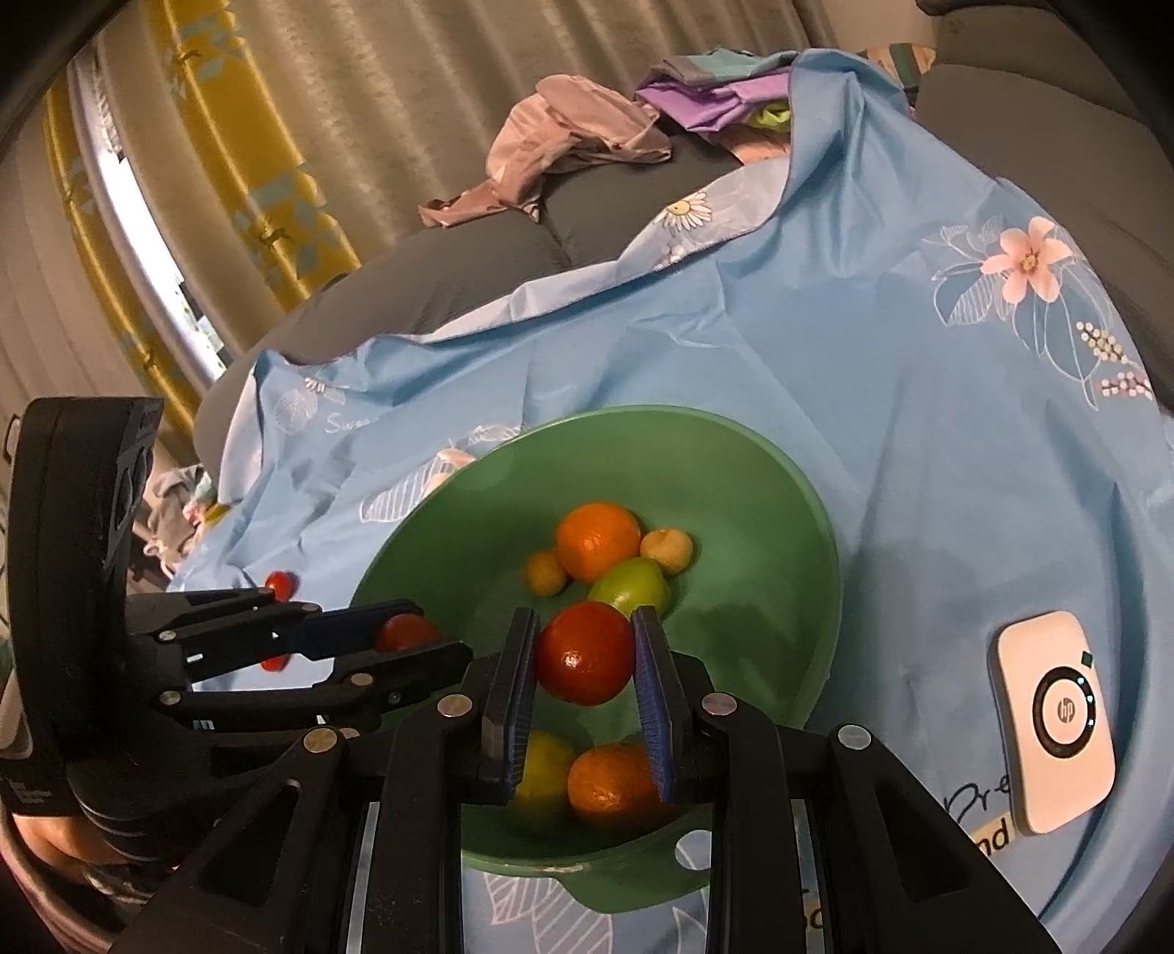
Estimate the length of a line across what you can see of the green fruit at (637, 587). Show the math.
Physical size: about 3.2 cm
Edge pixels: (606, 572), (669, 602)
Apparent size = sqrt((669 - 606)^2 + (602 - 572)^2) = 70 px
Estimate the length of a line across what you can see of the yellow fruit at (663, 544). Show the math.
Physical size: about 2.5 cm
Edge pixels: (648, 533), (689, 563)
Apparent size = sqrt((689 - 648)^2 + (563 - 533)^2) = 51 px
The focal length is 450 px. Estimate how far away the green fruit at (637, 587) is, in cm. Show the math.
Distance = focal length * physical size / apparent size = 450 * 3.2 / 70 = 20.6 cm
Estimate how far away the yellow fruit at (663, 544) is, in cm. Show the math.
Distance = focal length * physical size / apparent size = 450 * 2.5 / 51 = 22.1 cm
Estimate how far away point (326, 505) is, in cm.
42.5
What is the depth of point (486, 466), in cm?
24.0
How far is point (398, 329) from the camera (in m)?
0.552
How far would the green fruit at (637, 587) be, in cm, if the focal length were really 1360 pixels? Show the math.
Distance = focal length * physical size / apparent size = 1360 * 3.2 / 70 = 62.2 cm
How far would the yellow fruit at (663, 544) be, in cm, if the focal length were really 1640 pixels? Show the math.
Distance = focal length * physical size / apparent size = 1640 * 2.5 / 51 = 80.4 cm
